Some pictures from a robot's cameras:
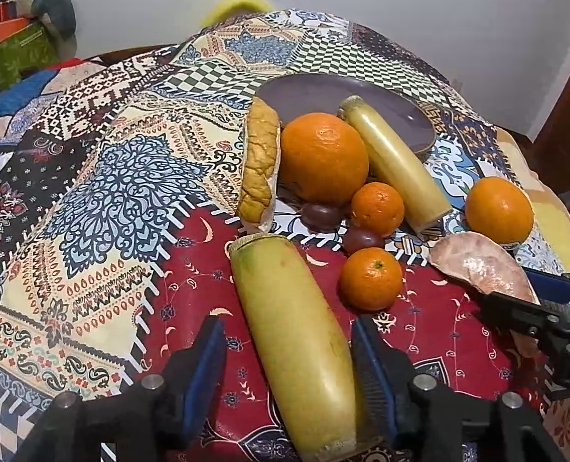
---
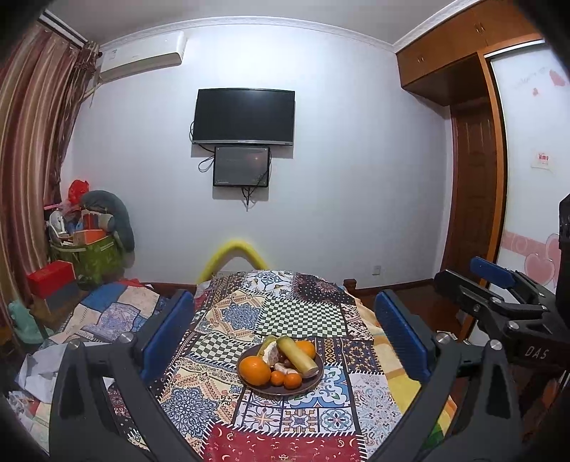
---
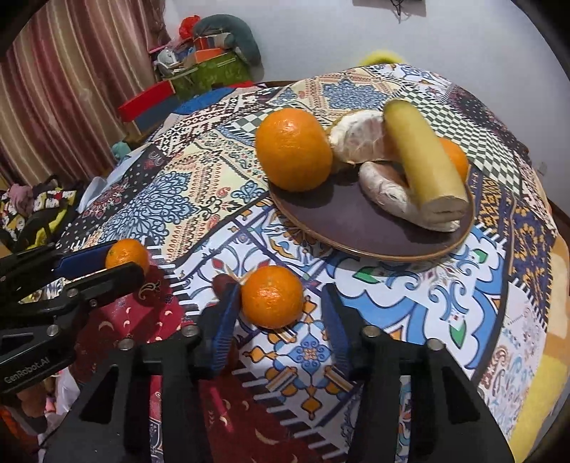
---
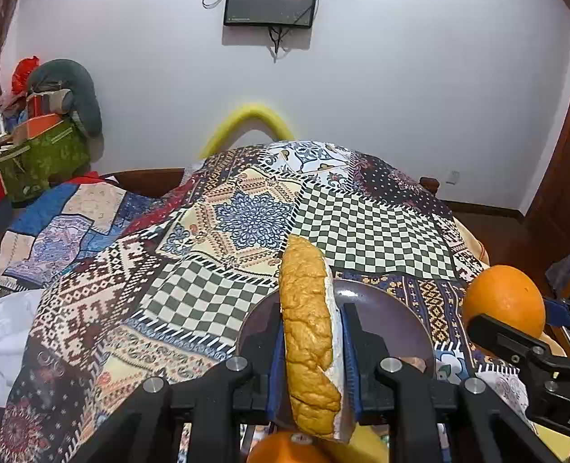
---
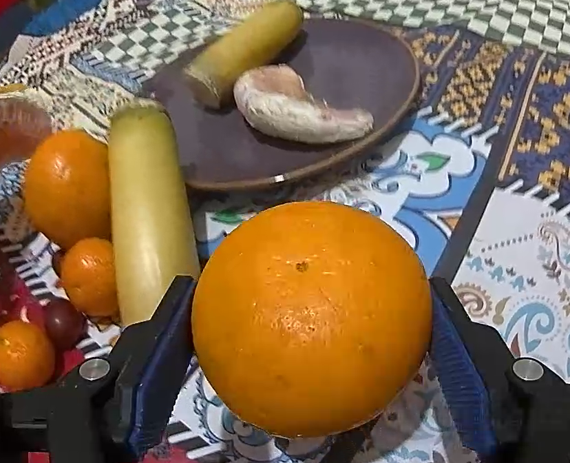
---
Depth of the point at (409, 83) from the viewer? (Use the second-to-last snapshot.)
118.3 cm
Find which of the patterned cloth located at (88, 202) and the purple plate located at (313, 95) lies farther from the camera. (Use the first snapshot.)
The purple plate
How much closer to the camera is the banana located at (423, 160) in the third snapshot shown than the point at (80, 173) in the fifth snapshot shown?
7.3 cm
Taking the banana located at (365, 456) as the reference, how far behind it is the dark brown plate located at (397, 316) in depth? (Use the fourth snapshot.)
14.6 cm
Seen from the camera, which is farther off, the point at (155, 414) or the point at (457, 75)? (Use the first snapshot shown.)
The point at (457, 75)
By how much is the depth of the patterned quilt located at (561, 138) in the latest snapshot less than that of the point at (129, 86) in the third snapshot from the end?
86.5 cm
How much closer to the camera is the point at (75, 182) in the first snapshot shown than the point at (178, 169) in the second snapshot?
122.3 cm
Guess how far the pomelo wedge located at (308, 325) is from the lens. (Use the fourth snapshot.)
9.8 cm
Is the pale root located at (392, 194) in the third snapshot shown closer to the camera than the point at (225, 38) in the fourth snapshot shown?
Yes
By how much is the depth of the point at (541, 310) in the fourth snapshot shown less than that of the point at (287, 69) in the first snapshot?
30.0 cm
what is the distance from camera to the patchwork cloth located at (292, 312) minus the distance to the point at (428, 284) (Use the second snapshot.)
-139.6 cm
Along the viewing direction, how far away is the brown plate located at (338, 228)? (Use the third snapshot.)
15.2 cm
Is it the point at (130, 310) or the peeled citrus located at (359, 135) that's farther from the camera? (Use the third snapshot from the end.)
The peeled citrus located at (359, 135)
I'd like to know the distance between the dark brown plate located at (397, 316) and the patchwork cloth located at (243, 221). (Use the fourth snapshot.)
26.4 cm
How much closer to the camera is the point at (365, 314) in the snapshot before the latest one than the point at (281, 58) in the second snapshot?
108.5 cm
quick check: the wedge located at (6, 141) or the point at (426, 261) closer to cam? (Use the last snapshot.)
The point at (426, 261)
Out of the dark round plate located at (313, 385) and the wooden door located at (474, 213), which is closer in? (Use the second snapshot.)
The dark round plate
